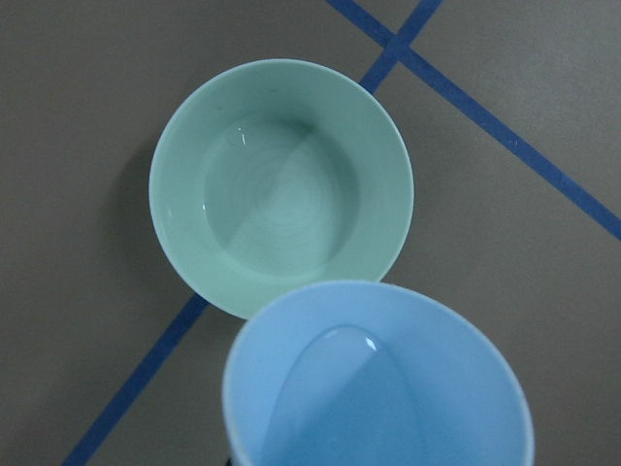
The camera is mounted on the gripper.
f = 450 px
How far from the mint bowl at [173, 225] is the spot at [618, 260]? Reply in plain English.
From the spot at [618, 260] to the mint bowl at [173, 225] it is 253 mm.
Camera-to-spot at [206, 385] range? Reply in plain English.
From the viewpoint of this photo, the spot at [206, 385] is 245 mm away.
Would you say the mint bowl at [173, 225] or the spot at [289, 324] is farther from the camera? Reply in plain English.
In this photo, of the mint bowl at [173, 225] and the spot at [289, 324], the more distant one is the mint bowl at [173, 225].
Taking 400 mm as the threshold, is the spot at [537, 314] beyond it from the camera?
No
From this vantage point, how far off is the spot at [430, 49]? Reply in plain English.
The camera is separated from the spot at [430, 49] by 254 mm.
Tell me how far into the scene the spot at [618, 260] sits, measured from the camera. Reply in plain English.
In this image, the depth of the spot at [618, 260] is roughly 263 mm.
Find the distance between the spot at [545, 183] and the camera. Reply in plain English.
Seen from the camera, the spot at [545, 183] lies at a depth of 260 mm.
